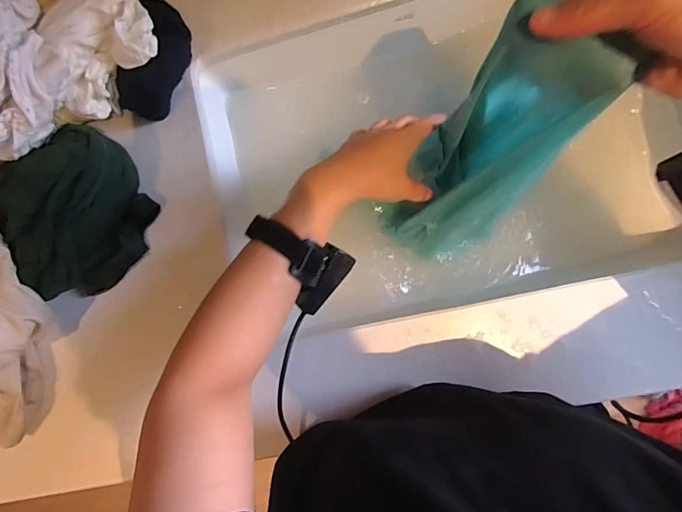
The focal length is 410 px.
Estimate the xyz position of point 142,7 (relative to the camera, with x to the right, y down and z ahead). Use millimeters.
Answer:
(-205, -256, 409)

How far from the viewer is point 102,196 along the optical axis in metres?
0.410

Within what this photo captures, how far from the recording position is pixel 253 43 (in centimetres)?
48.3

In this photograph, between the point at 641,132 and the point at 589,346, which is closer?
the point at 589,346

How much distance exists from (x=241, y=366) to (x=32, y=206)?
10.88 inches

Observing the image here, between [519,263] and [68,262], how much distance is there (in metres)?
0.509

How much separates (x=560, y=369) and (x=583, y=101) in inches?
10.30

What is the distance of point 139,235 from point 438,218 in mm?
336

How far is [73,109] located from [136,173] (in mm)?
89

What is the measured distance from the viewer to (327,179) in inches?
13.86

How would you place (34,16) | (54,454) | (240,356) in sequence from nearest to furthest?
(240,356), (34,16), (54,454)

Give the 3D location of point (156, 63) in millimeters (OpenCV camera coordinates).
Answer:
(-204, -212, 439)

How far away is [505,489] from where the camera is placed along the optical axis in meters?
0.240

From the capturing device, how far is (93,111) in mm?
420

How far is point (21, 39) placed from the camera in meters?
0.359

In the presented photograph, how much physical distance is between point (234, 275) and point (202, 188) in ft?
0.595

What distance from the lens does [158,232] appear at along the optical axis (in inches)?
18.09

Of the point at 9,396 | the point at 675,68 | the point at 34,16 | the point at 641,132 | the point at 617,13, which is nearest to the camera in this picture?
the point at 617,13

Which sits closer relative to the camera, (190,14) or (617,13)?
(617,13)

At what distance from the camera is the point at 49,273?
40.7cm

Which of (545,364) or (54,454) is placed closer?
(545,364)

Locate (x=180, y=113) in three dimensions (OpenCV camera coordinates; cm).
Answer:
(-18.9, -16.8, 47.1)

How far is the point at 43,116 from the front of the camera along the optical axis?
37.3cm
